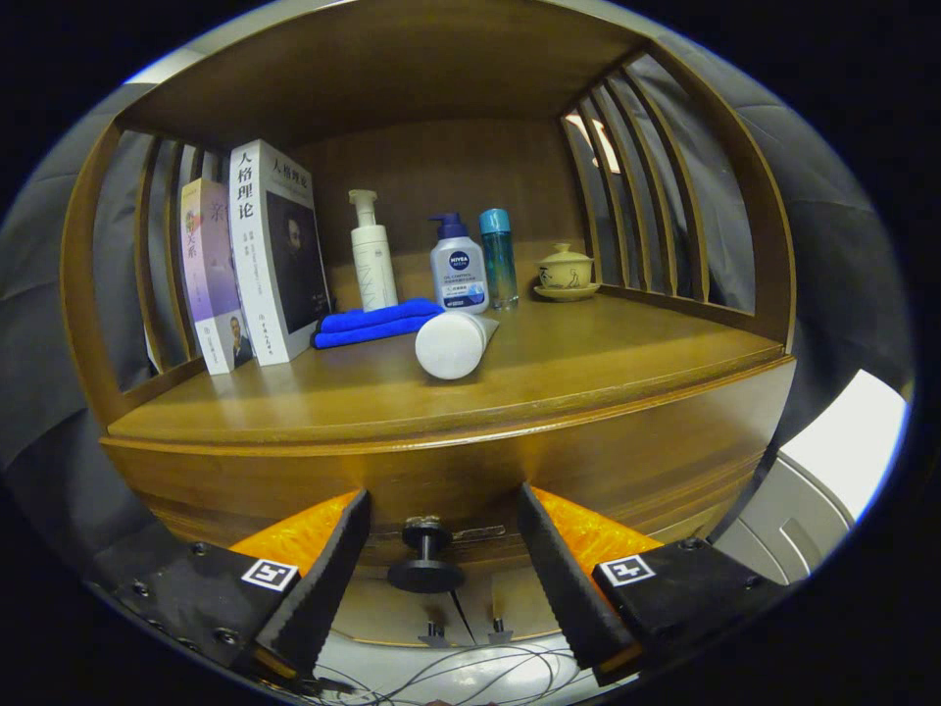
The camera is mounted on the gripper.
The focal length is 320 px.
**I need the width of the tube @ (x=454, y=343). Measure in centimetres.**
Around 3.7 centimetres

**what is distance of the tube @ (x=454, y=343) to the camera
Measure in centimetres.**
Around 16.7 centimetres

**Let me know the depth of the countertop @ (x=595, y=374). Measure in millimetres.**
Around 159 millimetres

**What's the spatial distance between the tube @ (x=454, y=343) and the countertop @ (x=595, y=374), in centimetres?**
Around 7.8 centimetres

